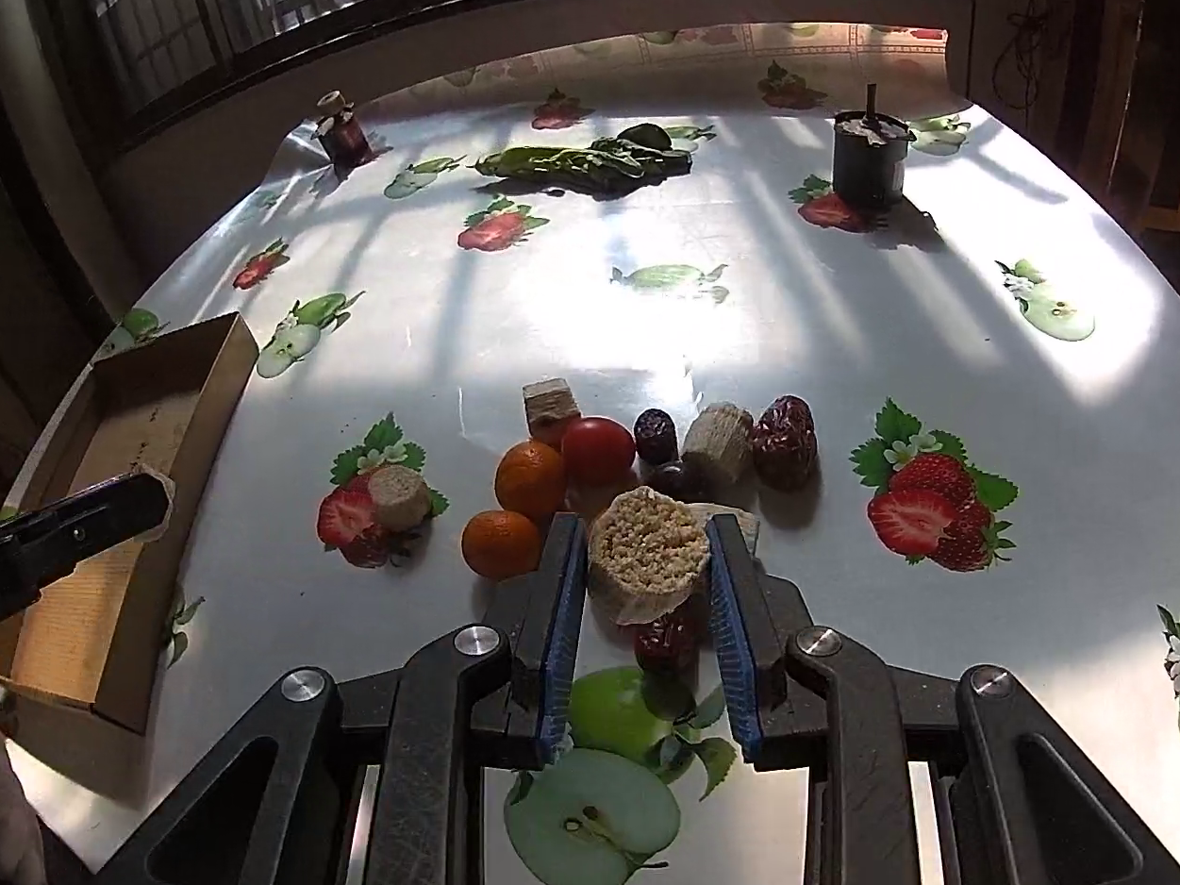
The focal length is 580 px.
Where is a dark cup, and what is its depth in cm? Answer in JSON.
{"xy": [869, 165], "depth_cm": 37.8}
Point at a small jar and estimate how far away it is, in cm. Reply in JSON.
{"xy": [342, 132], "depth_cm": 62.2}
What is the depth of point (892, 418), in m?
0.26
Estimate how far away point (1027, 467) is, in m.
0.22
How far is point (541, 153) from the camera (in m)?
0.48
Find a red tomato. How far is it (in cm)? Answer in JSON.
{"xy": [598, 449], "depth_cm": 24.4}
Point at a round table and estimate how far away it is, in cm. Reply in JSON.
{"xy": [836, 313], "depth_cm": 31.7}
